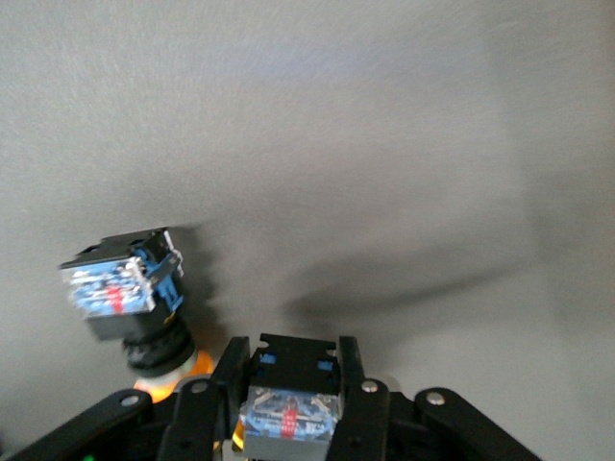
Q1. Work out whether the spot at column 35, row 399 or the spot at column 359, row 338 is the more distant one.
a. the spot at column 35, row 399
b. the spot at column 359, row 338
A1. a.

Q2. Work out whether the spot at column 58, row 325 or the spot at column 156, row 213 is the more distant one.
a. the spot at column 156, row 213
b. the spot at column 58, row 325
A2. b.

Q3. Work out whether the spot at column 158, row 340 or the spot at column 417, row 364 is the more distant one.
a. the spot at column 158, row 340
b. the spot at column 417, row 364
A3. b.

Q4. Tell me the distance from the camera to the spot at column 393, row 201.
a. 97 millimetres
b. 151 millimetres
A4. b.

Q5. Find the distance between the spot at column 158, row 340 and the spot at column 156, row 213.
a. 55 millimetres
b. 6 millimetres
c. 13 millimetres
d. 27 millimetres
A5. a.

